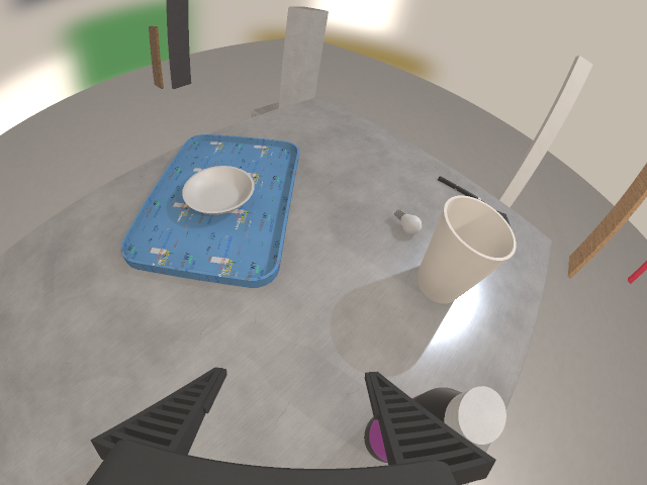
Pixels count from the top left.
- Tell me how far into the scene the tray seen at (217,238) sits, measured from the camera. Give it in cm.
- 30.6 centimetres
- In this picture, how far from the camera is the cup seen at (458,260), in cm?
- 23.7 centimetres
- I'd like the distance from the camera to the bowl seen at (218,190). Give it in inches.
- 13.8 inches
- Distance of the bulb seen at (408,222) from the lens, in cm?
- 34.3 centimetres
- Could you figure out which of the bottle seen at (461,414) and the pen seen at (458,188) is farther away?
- the pen
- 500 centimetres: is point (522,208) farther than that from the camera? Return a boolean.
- false
